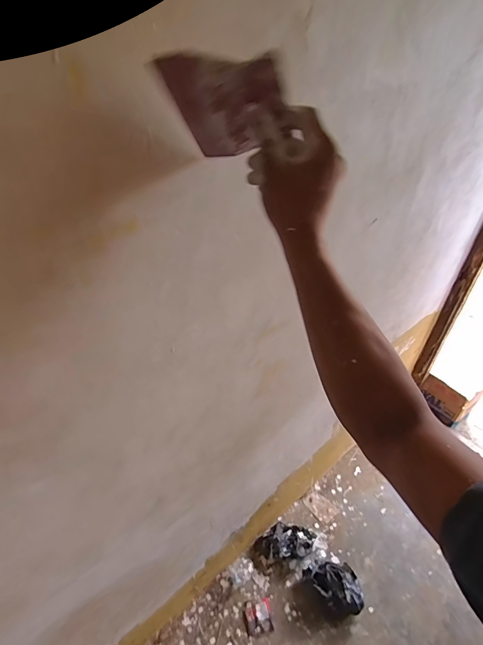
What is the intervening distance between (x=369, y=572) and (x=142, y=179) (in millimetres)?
1495

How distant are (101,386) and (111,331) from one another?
80mm

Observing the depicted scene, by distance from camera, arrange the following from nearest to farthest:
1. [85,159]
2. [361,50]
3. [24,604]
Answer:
[85,159] → [361,50] → [24,604]

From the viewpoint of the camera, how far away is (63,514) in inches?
21.65

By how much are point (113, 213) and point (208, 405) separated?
1.313 ft

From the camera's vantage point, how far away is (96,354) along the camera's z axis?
0.434 meters

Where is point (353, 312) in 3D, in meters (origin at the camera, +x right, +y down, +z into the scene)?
(0.111, -0.010, 0.347)

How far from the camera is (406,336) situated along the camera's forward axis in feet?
4.343

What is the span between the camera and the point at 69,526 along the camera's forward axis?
1.897 feet

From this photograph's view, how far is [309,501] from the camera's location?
1.445 metres

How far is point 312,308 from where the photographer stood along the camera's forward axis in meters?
0.358

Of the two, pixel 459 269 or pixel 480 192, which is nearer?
pixel 480 192

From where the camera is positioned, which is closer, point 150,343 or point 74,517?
point 150,343

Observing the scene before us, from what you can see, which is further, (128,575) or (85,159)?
(128,575)

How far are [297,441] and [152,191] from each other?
38.18 inches

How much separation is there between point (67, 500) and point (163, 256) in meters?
0.406

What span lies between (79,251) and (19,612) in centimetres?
66.5

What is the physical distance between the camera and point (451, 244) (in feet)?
3.502

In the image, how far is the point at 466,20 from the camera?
1.940 feet

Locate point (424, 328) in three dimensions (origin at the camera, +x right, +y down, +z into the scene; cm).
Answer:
(70.0, 2.2, 133.6)

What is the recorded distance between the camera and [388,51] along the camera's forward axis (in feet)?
1.701

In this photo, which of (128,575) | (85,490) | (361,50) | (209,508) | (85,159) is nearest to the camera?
(85,159)

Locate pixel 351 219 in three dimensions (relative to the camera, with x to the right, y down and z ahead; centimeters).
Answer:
(20.6, -19.2, 65.4)
